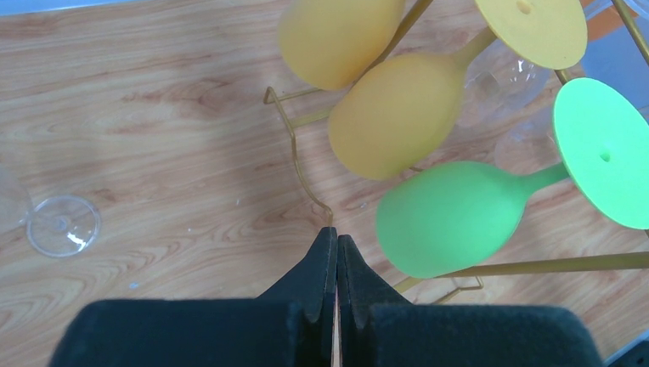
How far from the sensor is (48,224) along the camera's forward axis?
0.400m

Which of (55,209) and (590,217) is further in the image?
(590,217)

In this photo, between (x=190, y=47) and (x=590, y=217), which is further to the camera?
(x=590, y=217)

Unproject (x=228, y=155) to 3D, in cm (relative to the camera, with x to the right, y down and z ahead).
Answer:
(-12.0, -3.4, 46.8)

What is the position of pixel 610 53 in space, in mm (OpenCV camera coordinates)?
(551, -250, 686)

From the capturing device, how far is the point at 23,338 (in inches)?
14.62

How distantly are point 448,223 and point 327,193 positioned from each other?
26.7cm

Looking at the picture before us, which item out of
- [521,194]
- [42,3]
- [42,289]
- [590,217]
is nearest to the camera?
[521,194]

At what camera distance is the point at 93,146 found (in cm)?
43.1

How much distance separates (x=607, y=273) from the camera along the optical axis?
22.67 inches

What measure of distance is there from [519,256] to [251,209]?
40.3 centimetres

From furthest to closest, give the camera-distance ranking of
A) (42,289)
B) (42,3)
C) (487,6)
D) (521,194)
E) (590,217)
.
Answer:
1. (590,217)
2. (42,3)
3. (42,289)
4. (521,194)
5. (487,6)

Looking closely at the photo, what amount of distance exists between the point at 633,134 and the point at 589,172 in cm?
4.5

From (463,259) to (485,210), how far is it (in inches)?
1.64

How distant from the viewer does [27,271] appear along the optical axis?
0.386m

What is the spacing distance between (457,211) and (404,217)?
0.042 meters

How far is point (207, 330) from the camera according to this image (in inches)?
1.27

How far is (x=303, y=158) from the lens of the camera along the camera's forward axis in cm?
49.3

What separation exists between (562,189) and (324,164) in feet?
1.352

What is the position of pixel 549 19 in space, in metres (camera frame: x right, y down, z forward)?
(0.111, -0.081, 0.178)

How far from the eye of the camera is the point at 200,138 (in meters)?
0.464

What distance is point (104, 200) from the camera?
1.378 feet
